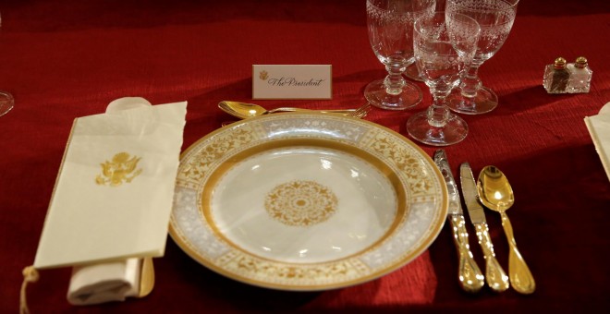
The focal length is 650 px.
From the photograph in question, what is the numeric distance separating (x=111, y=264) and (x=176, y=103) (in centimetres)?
26

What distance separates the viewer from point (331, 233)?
704mm

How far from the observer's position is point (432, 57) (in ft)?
2.69

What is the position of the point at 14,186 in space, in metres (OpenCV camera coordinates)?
(-0.36, 0.04, 0.80)

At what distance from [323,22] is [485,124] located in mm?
409

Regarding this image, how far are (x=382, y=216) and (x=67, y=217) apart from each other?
331mm

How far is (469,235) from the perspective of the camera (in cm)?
71

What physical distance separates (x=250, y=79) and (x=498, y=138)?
0.38m

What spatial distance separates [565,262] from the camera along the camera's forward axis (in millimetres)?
692

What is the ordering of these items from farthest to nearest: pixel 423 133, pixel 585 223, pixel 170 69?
pixel 170 69 → pixel 423 133 → pixel 585 223

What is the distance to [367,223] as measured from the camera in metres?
0.72

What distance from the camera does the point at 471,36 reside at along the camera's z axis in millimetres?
820

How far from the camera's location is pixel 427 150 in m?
0.86

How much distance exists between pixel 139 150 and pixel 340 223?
24 centimetres

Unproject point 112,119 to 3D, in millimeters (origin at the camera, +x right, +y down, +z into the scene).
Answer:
(-232, -45, 782)

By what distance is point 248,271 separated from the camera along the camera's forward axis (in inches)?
24.2

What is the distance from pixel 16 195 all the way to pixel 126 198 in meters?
0.19

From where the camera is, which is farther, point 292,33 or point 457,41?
point 292,33

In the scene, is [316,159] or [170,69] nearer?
[316,159]

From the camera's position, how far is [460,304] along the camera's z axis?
0.64m

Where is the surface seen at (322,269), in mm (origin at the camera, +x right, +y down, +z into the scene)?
(16, 107, 619)

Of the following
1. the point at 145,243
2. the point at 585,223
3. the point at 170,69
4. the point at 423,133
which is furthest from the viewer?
the point at 170,69

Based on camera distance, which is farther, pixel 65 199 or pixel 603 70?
pixel 603 70
